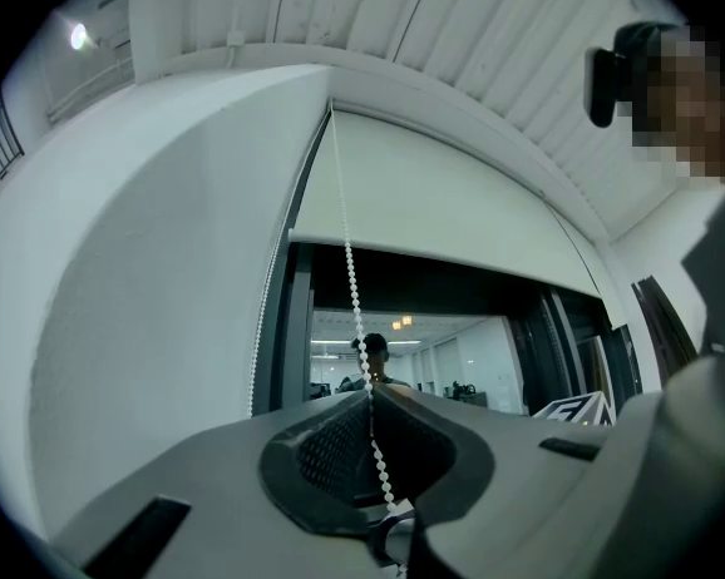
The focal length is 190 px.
(1) depth of the spot at <375, 387>
Answer in a sentence.
Solution: The spot at <375, 387> has a depth from the camera of 97 millimeters.
(2) How far is the spot at <374, 246> from me, looking through this camera? Answer in a sentence.
Solution: In camera coordinates, the spot at <374, 246> has a depth of 319 millimeters.
(3) Looking at this photo, what's the depth of the spot at <291, 399>? Answer in a sentence.
Solution: Measured from the camera, the spot at <291, 399> is 237 millimeters away.
(4) Looking at this photo, what's the depth of the spot at <358, 439>? Answer in a sentence.
Solution: In this image, the depth of the spot at <358, 439> is roughly 80 millimeters.
(5) Estimate the distance that separates the spot at <506, 164> and the spot at <358, 439>. Answer in a sentence.
Solution: The distance of the spot at <506, 164> from the spot at <358, 439> is about 1454 millimeters.
(6) Let me know how far beyond the spot at <379, 246> the spot at <506, 164> sits along the viewing direction. Answer in a sentence.
Solution: The depth of the spot at <506, 164> minus the depth of the spot at <379, 246> comes out to 553 millimeters.
(7) I'd like the distance from the camera to the spot at <409, 396>. Answer in a sentence.
Solution: The distance between the lens and the spot at <409, 396> is 83 millimeters.
